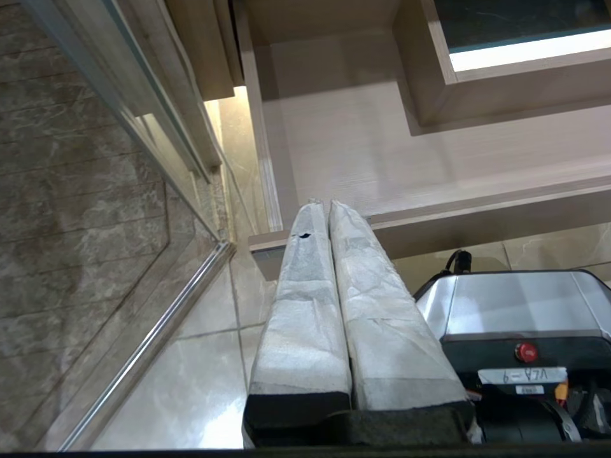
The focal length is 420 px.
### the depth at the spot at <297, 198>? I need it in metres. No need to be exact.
0.63m

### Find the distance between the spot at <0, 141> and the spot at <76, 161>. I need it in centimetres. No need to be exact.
17cm

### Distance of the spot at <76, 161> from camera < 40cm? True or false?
false

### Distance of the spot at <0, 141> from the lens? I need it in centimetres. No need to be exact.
83cm

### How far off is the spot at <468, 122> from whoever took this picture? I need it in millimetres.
680mm

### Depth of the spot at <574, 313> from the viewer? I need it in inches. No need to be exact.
25in

